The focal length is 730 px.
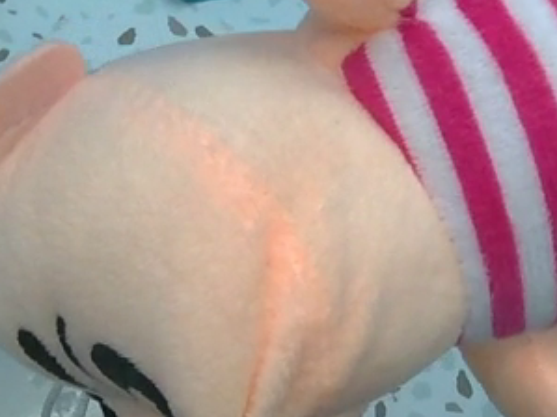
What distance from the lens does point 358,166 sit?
0.364ft

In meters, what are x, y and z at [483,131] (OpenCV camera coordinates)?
(0.032, -0.012, 0.114)

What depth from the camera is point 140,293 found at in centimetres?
10.3

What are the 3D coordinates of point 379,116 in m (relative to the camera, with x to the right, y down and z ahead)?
(0.016, -0.014, 0.117)

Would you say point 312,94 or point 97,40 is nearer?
point 312,94

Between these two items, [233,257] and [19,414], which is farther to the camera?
[19,414]

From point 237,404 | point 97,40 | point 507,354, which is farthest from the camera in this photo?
point 97,40

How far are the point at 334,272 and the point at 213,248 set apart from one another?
1.8 centimetres

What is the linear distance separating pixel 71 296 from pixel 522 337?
0.086 meters

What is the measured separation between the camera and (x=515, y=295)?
0.405 feet

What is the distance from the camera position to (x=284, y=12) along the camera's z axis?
2.011ft

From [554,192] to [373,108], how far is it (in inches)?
1.24

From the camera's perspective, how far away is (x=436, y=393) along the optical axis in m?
0.493

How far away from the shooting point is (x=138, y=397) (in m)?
0.112

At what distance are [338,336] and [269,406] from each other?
15 mm

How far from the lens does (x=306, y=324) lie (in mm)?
100

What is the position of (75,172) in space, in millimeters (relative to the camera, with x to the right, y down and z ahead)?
(-31, -5, 110)

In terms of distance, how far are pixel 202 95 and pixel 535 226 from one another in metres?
0.057

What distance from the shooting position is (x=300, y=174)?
0.106 m

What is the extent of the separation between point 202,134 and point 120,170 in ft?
0.044

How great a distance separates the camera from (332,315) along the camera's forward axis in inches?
4.06

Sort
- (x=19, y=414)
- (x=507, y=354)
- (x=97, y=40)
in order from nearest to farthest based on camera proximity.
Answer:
1. (x=507, y=354)
2. (x=19, y=414)
3. (x=97, y=40)

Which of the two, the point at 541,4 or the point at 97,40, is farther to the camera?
the point at 97,40
